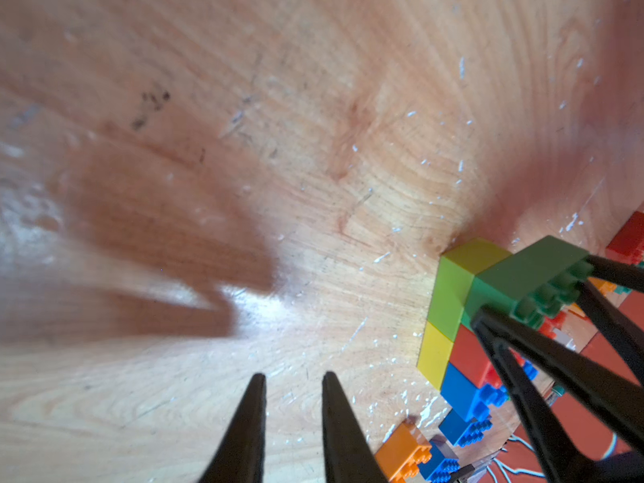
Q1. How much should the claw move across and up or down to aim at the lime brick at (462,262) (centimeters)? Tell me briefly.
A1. The offset is 9.0 cm right and 1.0 cm up.

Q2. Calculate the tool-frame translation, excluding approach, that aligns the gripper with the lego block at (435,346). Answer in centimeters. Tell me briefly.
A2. It's 9.1 cm right and 5.1 cm down.

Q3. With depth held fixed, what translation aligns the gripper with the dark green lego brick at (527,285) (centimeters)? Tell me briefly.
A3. I'd say 11.4 cm right and 0.7 cm up.

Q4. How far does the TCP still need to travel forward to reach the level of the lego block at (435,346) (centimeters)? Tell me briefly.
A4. 6.2 cm or so.

